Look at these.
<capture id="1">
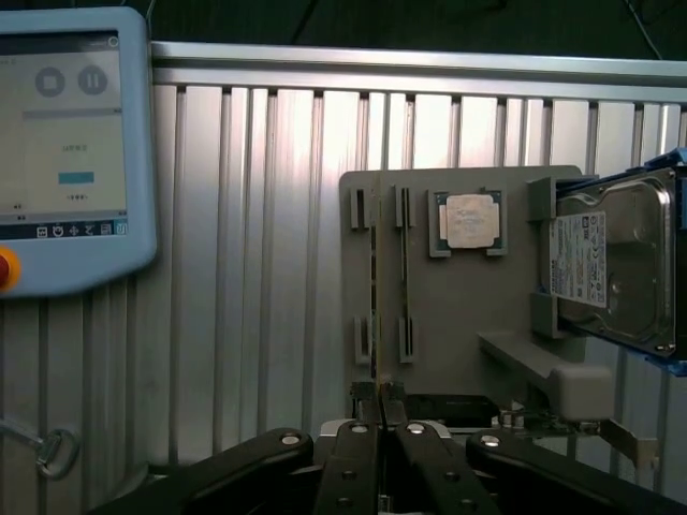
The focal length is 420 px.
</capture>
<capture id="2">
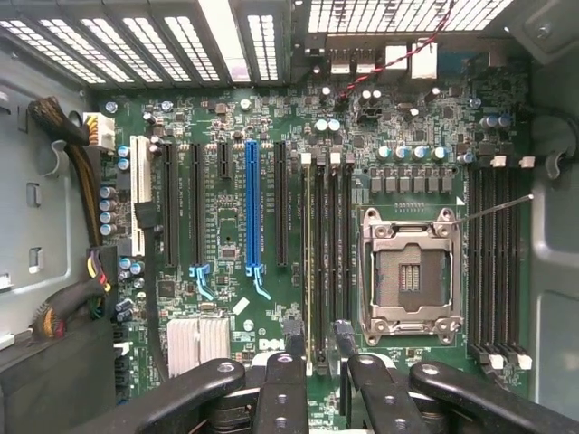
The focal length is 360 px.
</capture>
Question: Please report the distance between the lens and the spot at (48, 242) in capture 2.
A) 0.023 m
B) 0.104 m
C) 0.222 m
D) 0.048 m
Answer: C

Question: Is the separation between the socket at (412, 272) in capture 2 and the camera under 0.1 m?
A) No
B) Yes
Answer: A

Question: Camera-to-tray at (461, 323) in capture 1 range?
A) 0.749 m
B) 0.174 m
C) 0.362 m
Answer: C

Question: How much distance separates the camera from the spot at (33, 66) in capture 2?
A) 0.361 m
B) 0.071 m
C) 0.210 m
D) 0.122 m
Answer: C

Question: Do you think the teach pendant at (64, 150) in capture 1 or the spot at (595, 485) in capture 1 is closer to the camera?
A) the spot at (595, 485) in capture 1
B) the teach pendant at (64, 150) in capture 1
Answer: A

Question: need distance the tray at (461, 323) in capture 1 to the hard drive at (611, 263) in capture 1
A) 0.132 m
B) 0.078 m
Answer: A

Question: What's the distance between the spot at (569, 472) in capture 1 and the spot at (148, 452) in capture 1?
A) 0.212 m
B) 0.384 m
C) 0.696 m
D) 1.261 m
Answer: B

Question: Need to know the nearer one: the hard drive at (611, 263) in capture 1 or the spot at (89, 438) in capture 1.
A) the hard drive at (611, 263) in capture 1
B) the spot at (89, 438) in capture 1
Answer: A

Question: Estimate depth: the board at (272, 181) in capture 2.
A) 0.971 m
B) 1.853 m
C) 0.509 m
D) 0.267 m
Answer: D

